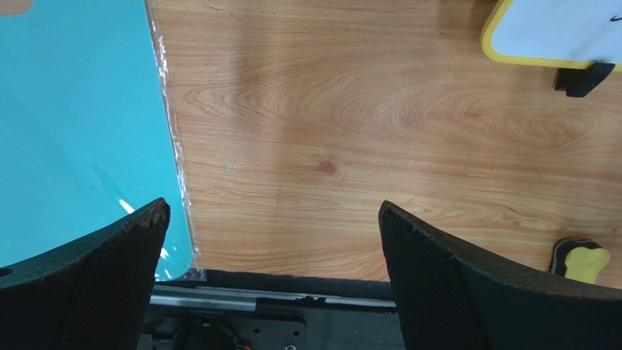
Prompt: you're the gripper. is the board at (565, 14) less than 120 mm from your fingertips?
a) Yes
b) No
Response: b

